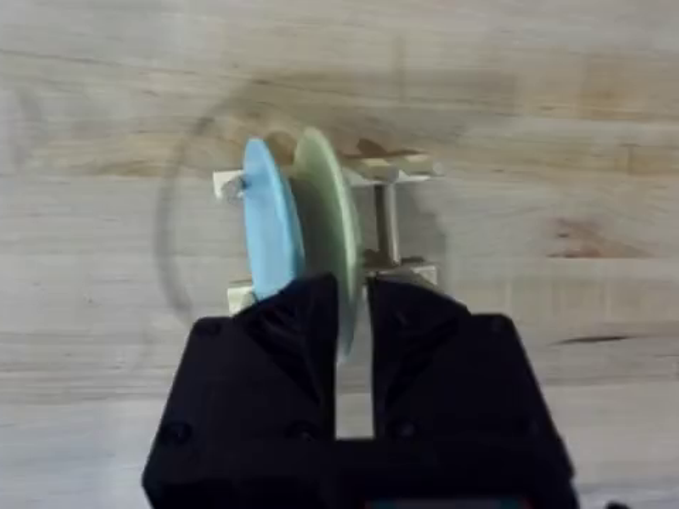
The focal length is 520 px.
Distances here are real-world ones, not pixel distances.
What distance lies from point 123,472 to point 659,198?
0.393 m

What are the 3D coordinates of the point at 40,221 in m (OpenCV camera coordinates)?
(-0.169, -0.019, 0.295)

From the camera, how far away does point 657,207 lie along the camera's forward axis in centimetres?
34.6

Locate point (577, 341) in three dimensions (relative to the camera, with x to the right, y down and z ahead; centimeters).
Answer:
(16.5, 6.0, 35.6)

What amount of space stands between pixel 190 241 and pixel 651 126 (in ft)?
0.999

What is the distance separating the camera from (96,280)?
30.5 cm

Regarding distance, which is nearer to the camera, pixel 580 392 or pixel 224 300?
pixel 224 300

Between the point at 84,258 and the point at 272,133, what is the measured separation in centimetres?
13.0

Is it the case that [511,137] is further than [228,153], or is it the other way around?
[511,137]

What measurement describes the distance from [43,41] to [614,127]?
34.4cm

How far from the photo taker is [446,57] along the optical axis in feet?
1.016

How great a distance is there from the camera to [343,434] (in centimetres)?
34.1

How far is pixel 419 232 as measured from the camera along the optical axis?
12.86 inches

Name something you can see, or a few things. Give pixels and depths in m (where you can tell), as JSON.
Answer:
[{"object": "cream plate", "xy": [324, 212]}, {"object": "dish rack", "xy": [401, 168], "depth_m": 0.302}, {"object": "paler light-blue plate", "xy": [268, 225]}]

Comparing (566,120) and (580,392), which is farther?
(580,392)

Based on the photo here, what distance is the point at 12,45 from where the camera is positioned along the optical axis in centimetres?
27.8

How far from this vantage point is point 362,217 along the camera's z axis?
0.320m

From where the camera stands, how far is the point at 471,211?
329mm
